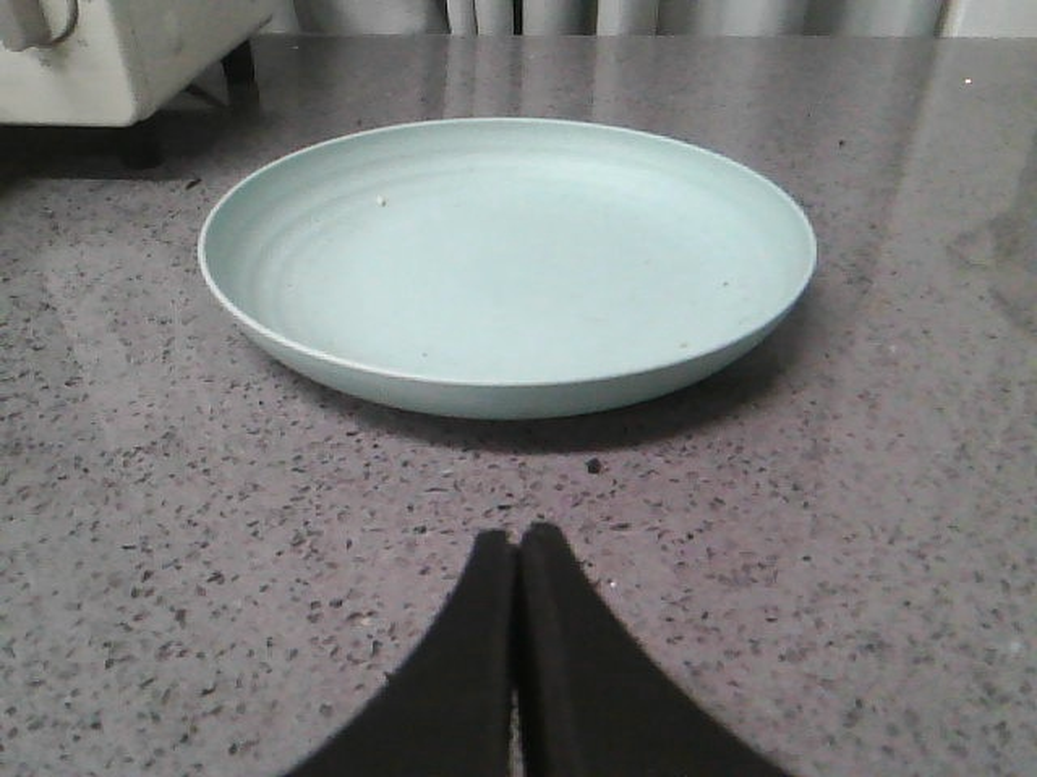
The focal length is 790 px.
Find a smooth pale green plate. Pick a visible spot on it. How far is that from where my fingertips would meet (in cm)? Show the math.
Where the fingertips would meet: pixel (529, 587), depth ≈ 11.7 cm
Smooth pale green plate: pixel (477, 267), depth ≈ 29.0 cm
Ahead = object depth - fingertip depth = 29.0 - 11.7 = 17.3 cm
Right of the fingertips ≈ -1.8 cm
Down from the fingertips ≈ -7.0 cm
Straight-line distance = √(ahead² + right² + down²) = √(17.3² + (-1.8)² + (-7.0)²) = 18.7 cm
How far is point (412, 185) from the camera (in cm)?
34.1
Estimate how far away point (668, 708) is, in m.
0.070
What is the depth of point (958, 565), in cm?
18.4
